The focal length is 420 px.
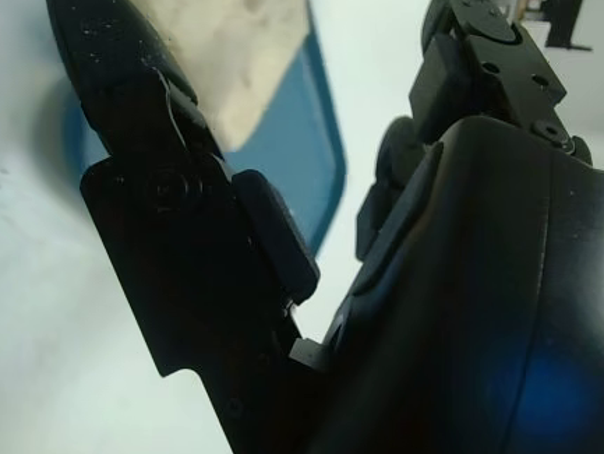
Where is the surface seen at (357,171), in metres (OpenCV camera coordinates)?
(0.058, -0.058, 0.427)

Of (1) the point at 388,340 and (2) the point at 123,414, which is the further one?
(2) the point at 123,414

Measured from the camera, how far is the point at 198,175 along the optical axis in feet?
0.241

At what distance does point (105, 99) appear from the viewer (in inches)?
2.87

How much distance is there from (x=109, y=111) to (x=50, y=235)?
0.108 m

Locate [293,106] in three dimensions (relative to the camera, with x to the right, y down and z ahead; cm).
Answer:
(-0.5, -8.1, 28.1)

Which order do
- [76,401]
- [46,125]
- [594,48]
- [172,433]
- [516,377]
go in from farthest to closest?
[594,48]
[172,433]
[76,401]
[46,125]
[516,377]

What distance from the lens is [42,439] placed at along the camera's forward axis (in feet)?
0.589

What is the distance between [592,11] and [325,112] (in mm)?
4019

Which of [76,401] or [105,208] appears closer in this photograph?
[105,208]

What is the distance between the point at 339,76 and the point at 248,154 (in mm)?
133

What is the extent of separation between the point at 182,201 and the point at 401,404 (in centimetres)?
4.7

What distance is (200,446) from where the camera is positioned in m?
0.299

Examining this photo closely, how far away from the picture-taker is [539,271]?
58 mm

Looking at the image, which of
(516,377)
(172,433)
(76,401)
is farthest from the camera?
(172,433)

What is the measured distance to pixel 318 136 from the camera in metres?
0.324

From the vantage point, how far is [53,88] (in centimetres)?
14.6

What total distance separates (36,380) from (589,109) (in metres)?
4.229

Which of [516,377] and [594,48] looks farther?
[594,48]

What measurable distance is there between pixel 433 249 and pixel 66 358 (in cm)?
17.4

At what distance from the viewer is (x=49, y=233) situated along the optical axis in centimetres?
16.0

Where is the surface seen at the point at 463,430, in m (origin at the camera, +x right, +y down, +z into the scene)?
(0.020, 0.025, 0.051)

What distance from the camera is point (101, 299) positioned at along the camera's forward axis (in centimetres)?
18.9
